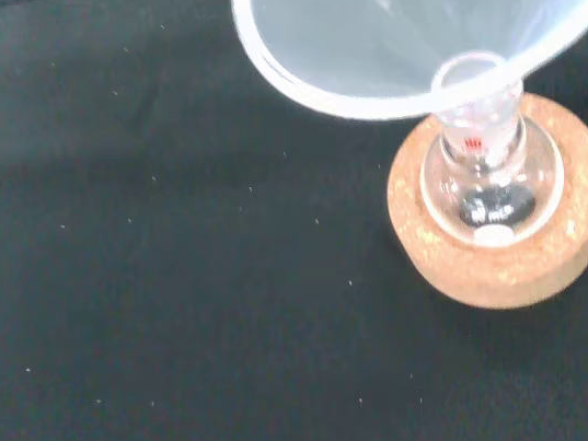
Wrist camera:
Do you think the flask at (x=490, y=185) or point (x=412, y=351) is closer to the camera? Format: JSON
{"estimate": "flask at (x=490, y=185)"}
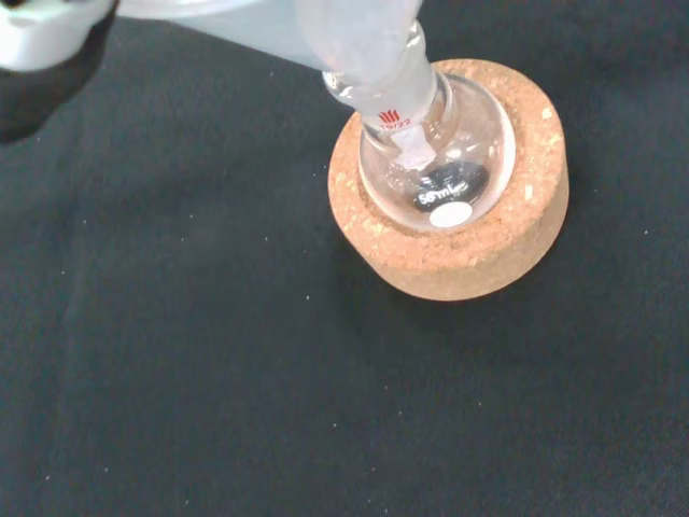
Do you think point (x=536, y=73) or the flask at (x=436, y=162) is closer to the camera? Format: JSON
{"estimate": "flask at (x=436, y=162)"}
